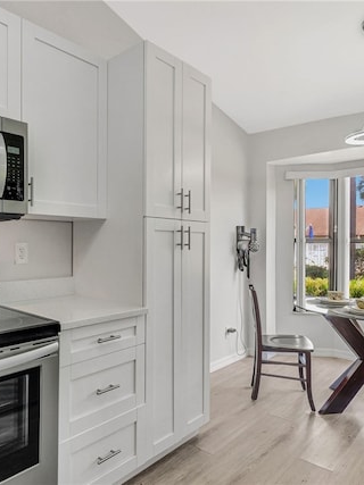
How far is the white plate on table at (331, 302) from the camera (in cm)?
291.2
